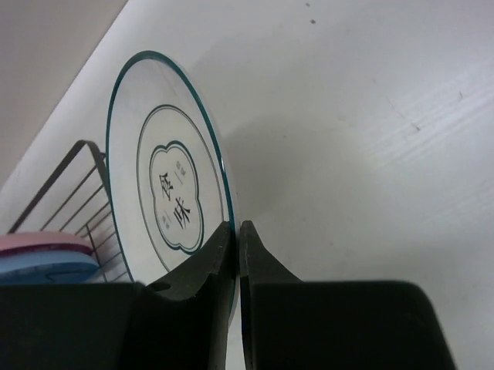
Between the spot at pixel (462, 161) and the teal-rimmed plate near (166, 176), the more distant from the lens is the spot at pixel (462, 161).
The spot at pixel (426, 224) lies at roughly 24.9 centimetres from the camera.
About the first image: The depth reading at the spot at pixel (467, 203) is 23.4 centimetres.
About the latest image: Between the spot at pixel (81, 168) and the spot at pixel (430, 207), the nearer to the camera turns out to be the spot at pixel (430, 207).
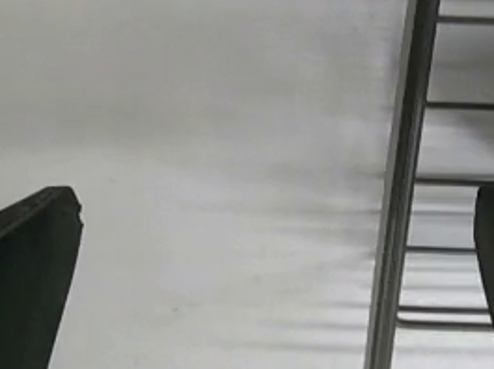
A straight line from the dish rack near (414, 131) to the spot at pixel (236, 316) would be 12.0 centimetres long.
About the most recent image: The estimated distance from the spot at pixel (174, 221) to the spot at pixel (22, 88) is 7.8 centimetres.
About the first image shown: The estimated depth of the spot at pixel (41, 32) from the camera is 44.4 centimetres.
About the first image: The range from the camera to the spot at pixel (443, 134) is 24.1 centimetres.
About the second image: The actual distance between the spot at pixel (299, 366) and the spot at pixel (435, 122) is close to 14.3 centimetres.
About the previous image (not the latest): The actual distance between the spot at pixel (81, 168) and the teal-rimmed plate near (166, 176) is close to 42.3 centimetres.
